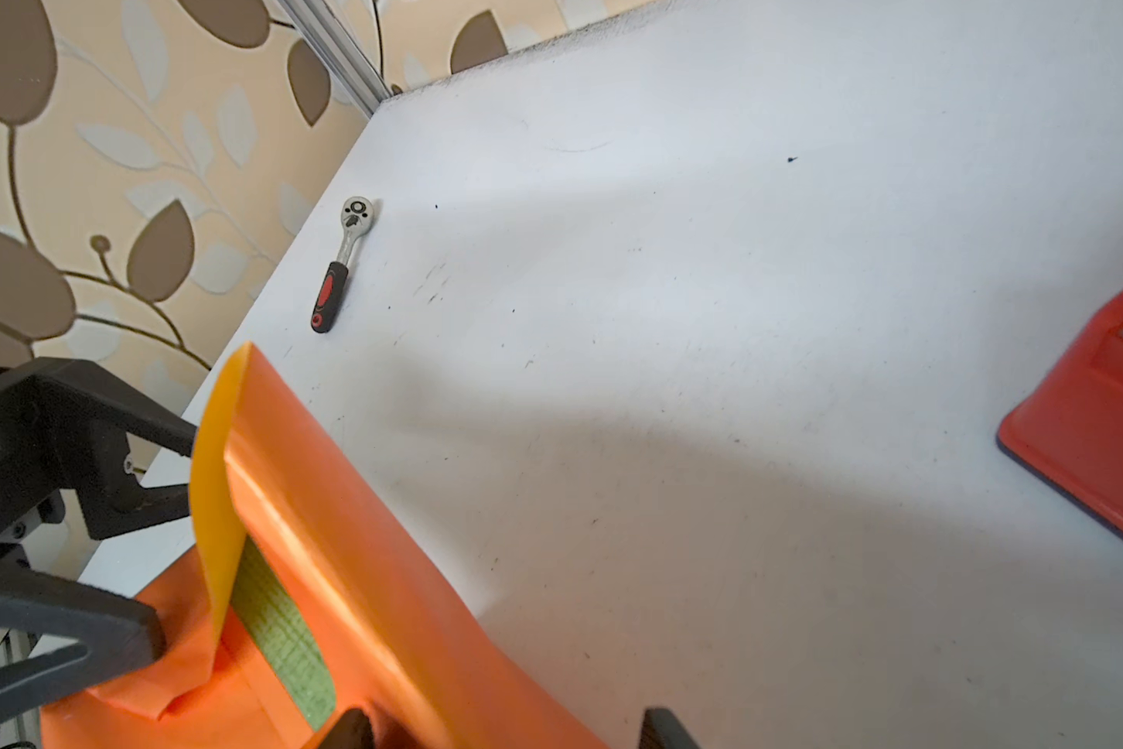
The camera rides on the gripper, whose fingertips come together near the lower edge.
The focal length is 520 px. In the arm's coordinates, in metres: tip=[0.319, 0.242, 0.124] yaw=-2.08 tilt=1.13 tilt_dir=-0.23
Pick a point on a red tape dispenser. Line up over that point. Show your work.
Red tape dispenser: at (1122, 429)
Where the gripper would land: (502, 738)
Offset right in the image ≈ 0.132 m
Offset up in the image ≈ 0.060 m
Image right, in the arm's axes = (cos(yaw), sin(yaw)) = (cos(-2.08), sin(-2.08)) = (-0.487, -0.873)
Image up, in the arm's axes = (-sin(yaw), cos(yaw)) = (0.873, -0.487)
Move = offset right × image right + offset up × image up = 0.132 × (-0.487, -0.873) + 0.060 × (0.873, -0.487) = (-0.012, -0.144) m
Goal = tip + move = (0.319, 0.242) + (-0.012, -0.144) = (0.307, 0.098) m
Distance to move = √((-0.012)² + (-0.144)²) = 0.144 m
Lined up already (within 0.02 m)? 0.144 ≥ 0.02, so no
